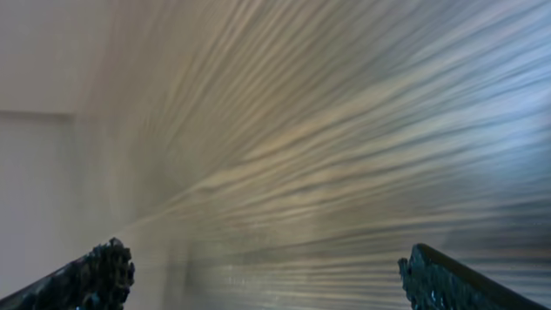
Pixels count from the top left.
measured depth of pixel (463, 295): 7.0 cm
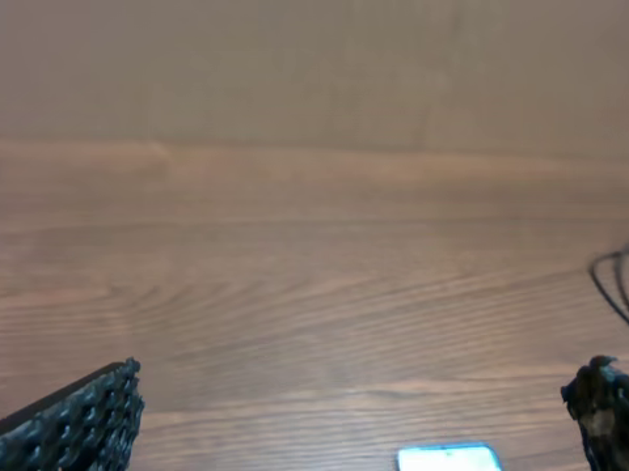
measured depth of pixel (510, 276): 46.6 cm
